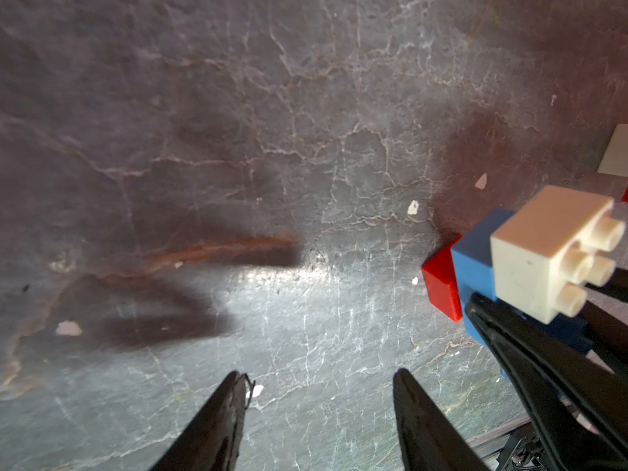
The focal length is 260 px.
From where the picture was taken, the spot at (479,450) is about 31.4 cm away.
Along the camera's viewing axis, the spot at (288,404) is 14.5 cm out.
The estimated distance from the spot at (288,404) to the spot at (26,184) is 13.8 cm.
